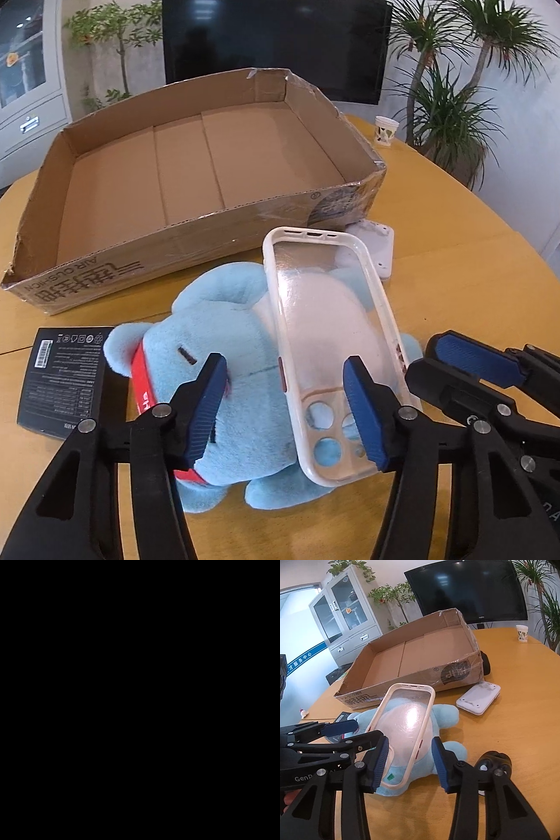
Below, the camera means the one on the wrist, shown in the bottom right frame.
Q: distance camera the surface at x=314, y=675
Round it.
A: 116 centimeters
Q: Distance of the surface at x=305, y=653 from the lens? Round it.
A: 101 centimeters
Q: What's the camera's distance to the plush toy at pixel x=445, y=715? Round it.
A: 20 centimeters
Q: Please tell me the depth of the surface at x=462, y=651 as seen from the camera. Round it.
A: 35 centimeters
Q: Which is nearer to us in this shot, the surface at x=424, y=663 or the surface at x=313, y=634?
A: the surface at x=424, y=663
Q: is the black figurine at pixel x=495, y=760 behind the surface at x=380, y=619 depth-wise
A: no
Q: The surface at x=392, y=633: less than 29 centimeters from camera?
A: no
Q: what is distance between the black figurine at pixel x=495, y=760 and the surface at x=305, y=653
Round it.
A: 173 centimeters
